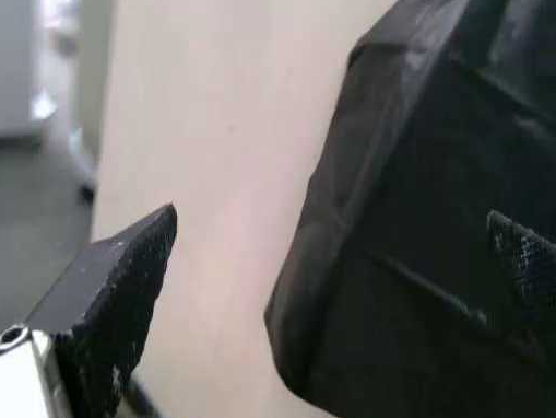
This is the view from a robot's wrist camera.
Based on this photo, what's the distance between the point at 340,346 and the point at 425,165, in centimeters? Digits only.
13.3

Which has more distance from the camera: the point at 229,123 or the point at 340,346?
point at 229,123

Which of the point at 410,56 or the point at 44,276 is the shorter distance from the camera?
point at 410,56

For the log: distance between the point at 393,254 and the point at 246,355, in centimeters? Digits only.
30.0

